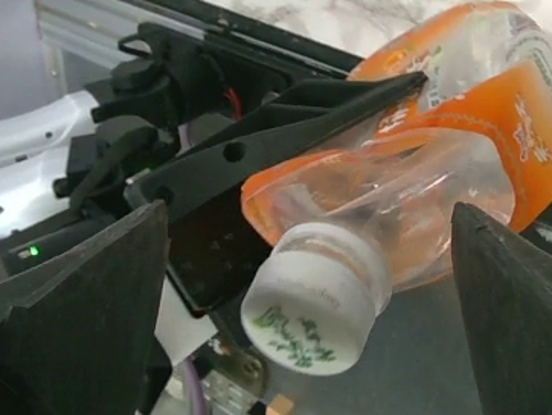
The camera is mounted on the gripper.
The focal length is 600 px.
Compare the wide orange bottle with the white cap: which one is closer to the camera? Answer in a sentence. When the wide orange bottle and the white cap are compared by distance to the camera, the closer is the white cap.
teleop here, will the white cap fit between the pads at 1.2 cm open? No
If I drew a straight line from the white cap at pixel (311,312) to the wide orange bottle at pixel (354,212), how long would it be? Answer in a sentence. A straight line from the white cap at pixel (311,312) to the wide orange bottle at pixel (354,212) would be 4.0 cm long.
